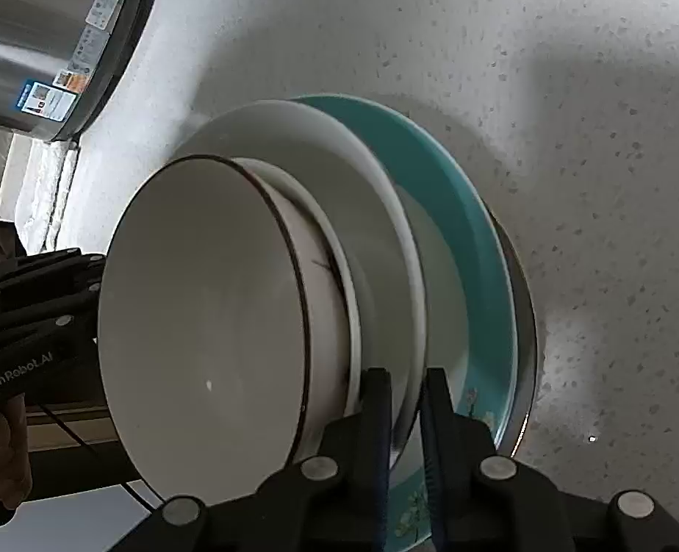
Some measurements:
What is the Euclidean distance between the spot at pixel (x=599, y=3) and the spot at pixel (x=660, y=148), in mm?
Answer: 76 millimeters.
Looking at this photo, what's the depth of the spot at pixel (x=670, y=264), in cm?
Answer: 13.5 centimeters.
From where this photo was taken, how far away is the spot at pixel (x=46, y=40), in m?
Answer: 0.334 meters.
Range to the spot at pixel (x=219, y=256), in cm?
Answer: 15.9 centimeters.
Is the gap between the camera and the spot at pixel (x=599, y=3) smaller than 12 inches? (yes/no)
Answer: Yes.
